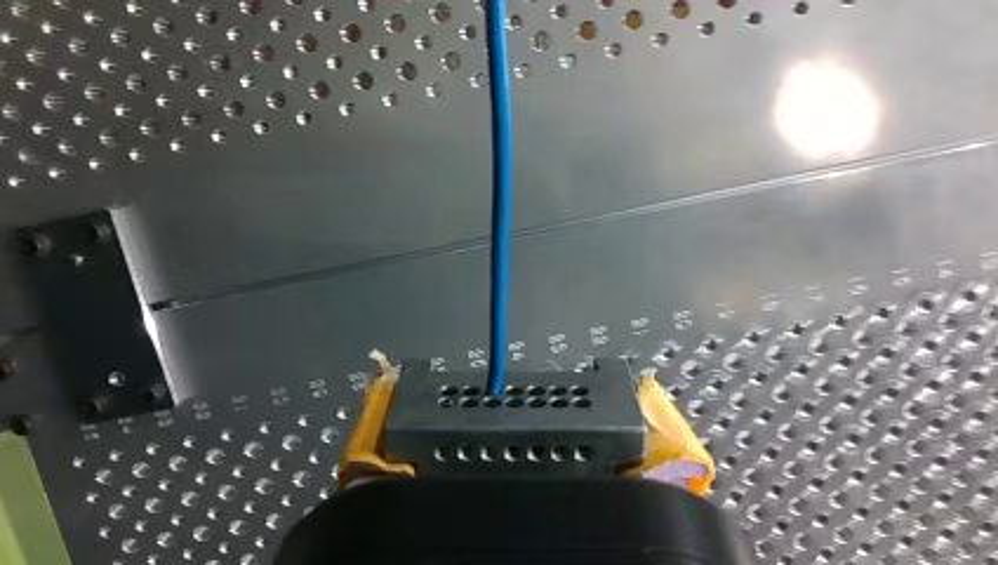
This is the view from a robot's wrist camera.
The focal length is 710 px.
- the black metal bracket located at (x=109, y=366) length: 3.8 inches
